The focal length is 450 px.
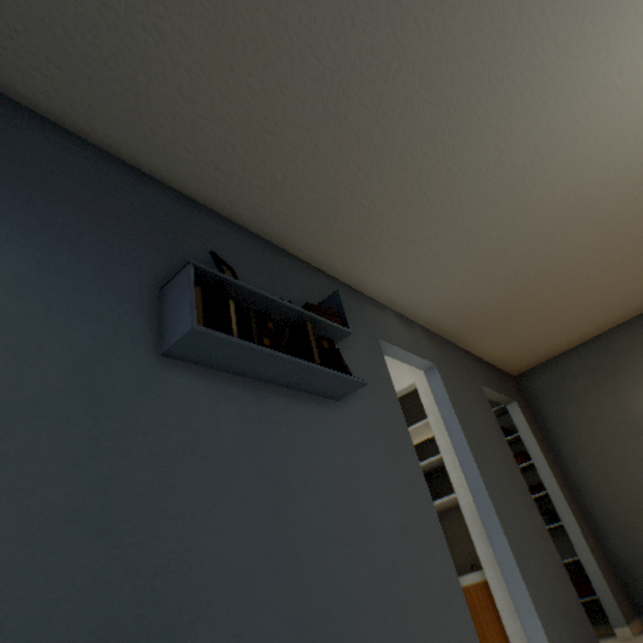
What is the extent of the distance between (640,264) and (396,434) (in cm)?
290

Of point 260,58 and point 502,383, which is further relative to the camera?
point 502,383

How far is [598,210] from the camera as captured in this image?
3.05 m

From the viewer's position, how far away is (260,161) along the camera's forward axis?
7.14 ft

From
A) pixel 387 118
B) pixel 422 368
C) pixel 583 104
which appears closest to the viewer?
pixel 387 118

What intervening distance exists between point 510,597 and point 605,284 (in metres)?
2.73

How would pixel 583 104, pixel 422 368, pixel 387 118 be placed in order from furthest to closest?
pixel 422 368 > pixel 583 104 > pixel 387 118

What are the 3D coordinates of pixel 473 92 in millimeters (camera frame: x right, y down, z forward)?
(739, -1112, 2093)

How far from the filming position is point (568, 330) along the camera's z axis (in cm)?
462

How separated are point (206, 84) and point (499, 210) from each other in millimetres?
1946

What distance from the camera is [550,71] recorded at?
2080mm

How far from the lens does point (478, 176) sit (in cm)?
256

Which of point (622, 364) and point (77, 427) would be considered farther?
point (622, 364)

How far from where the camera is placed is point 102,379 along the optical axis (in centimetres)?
141

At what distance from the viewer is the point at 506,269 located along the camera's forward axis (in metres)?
3.42

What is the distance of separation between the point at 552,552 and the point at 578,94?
10.3 ft

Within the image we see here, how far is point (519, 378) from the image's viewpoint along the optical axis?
532cm

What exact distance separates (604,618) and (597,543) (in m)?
0.63

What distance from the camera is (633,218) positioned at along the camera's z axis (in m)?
3.22

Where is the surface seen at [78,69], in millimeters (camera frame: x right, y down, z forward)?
(-920, -964, 1681)

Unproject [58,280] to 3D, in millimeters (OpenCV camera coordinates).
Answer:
(-853, -138, 1474)

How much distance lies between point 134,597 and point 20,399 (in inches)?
23.2

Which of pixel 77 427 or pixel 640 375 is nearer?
pixel 77 427
